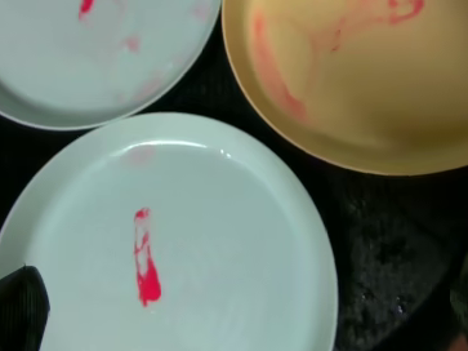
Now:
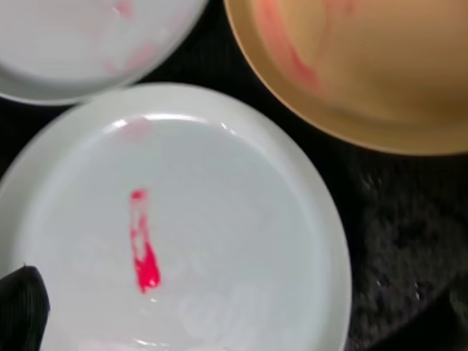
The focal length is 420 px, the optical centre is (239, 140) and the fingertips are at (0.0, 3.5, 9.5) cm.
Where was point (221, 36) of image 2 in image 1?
[220, 72]
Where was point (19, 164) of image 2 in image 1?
[34, 184]
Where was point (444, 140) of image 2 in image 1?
[417, 163]
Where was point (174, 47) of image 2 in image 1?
[178, 80]
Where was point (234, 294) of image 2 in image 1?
[228, 307]
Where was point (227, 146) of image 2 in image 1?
[225, 170]
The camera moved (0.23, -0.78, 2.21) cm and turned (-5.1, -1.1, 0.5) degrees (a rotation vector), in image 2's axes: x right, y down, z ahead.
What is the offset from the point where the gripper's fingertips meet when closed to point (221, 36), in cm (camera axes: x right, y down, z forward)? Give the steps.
In image 1: (220, 72)
Lens distortion: small
Corrected for the turn = (220, 72) rotated by (5.1, 1.1, -0.5) degrees = (227, 33)
Parallax in x = 227 − 221 = 6 px, too small to triangulate
Depth by eye ≈ 22.4 cm
Right of the camera = (x − centre x) × depth ÷ focal length = (221 − 239) × 22.4 ÷ 420 = -1.0 cm
Down from the camera = (y − centre y) × depth ÷ focal length = (36 − 140) × 22.4 ÷ 420 = -5.5 cm
Offset = (right, down, depth) − fingertips = (-1.0, -5.5, 22.4) − (0.0, 3.5, 9.5) = (-1.0, -9.0, 12.9) cm
Between the fingers? no
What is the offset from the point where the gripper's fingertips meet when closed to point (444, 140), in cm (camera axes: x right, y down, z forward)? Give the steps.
In image 1: (417, 163)
Lens distortion: small
Corrected for the turn = (417, 163) rotated by (5.1, 1.1, -0.5) degrees = (426, 124)
Parallax in x = 426 − 444 = -18 px
Pixels from centre = 426 − 239 = 187 px
Depth = (focal length × move right − pixels from centre × move ahead) ÷ parallax = (420 × 0.23 − 187 × 2.21) ÷ (-18) = (96.6 − 413.27) ÷ (-18) = -316.67 ÷ (-18) = 17.6 cm
Right of the camera = (x − centre x) × depth ÷ focal length = (444 − 239) × 17.6 ÷ 420 = 8.6 cm
Down from the camera = (y − centre y) × depth ÷ focal length = (140 − 140) × 17.6 ÷ 420 = 0.0 cm
Offset = (right, down, depth) − fingertips = (8.6, 0.0, 17.6) − (0.0, 3.5, 9.5) = (8.6, -3.5, 8.1) cm
Between the fingers? no
